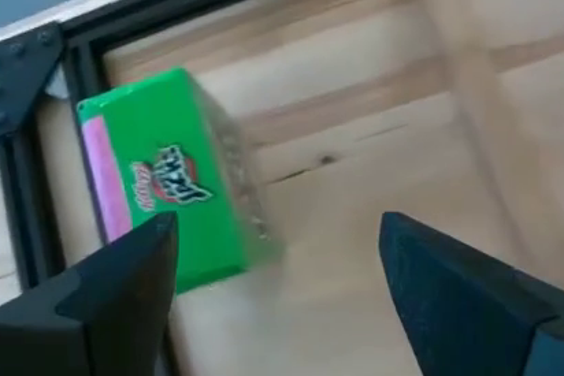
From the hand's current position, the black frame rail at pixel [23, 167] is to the left.
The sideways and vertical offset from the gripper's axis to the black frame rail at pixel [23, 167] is 14.7 cm to the left and 4.4 cm down.
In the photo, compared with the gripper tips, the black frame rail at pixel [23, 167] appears higher.
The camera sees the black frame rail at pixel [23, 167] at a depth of 27.3 cm.
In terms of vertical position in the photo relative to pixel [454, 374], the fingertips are further up.
